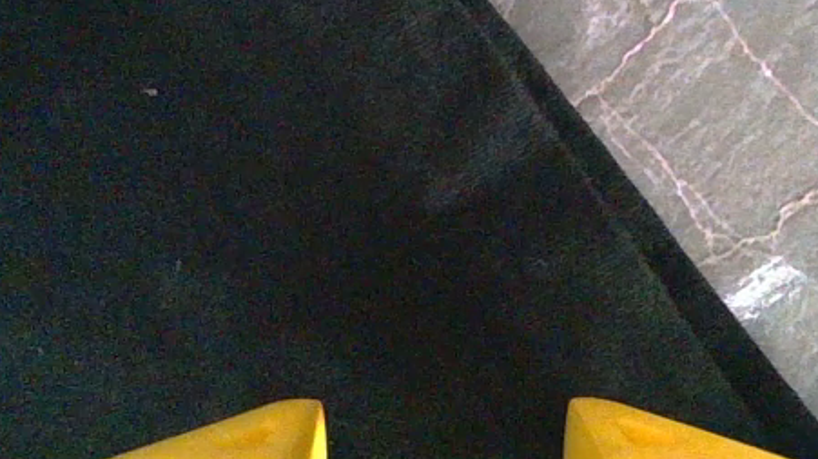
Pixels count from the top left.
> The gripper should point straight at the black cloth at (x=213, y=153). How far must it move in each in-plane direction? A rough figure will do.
0.03 m left and 0.03 m up
